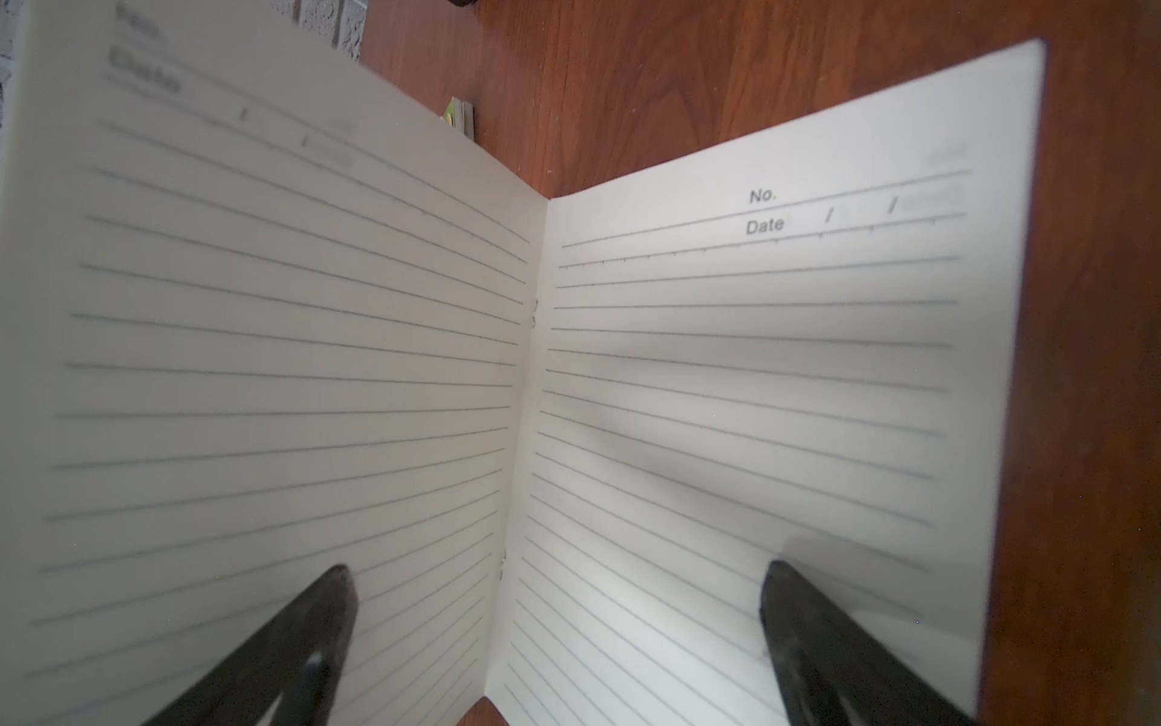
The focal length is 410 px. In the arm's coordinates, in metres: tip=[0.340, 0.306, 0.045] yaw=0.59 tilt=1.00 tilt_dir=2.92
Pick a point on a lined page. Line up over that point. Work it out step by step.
Lined page: at (780, 288)
Spot straight below the gripper: (657, 558)
Gap right in the picture ≈ 0.040 m
Gap up in the picture ≈ 0.067 m
Picture right, in the arm's axes = (cos(yaw), sin(yaw)) = (cos(0.59), sin(0.59)) = (0.831, 0.556)
Picture up, in the arm's axes = (-sin(yaw), cos(yaw)) = (-0.556, 0.831)
Move = gap right * picture right + gap up * picture up = 0.040 * (0.831, 0.556) + 0.067 * (-0.556, 0.831) = (-0.004, 0.078) m
Goal = tip + move = (0.340, 0.306) + (-0.004, 0.078) = (0.336, 0.384) m
Length of the move = sqrt((-0.004)^2 + 0.078^2) = 0.078 m
Lined up already (within 0.02 m)? 0.078 >= 0.02, so no
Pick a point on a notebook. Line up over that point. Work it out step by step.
Notebook: at (401, 369)
Spot straight below the gripper: (657, 558)
Gap right in the picture ≈ -0.042 m
Gap up in the picture ≈ 0.050 m
Picture right, in the arm's axes = (cos(yaw), sin(yaw)) = (cos(0.59), sin(0.59)) = (0.831, 0.556)
Picture up, in the arm's axes = (-sin(yaw), cos(yaw)) = (-0.556, 0.831)
Move = gap right * picture right + gap up * picture up = -0.042 * (0.831, 0.556) + 0.050 * (-0.556, 0.831) = (-0.063, 0.018) m
Goal = tip + move = (0.340, 0.306) + (-0.063, 0.018) = (0.277, 0.324) m
Length of the move = sqrt((-0.063)^2 + 0.018^2) = 0.066 m
Lined up already (within 0.02 m)? 0.066 >= 0.02, so no
